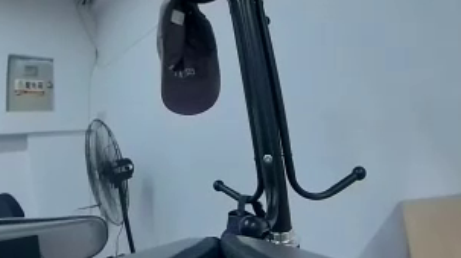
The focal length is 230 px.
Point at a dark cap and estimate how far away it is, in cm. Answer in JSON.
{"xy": [186, 37], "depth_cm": 52.2}
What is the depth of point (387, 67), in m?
0.882
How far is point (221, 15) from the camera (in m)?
1.400
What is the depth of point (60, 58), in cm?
218.7
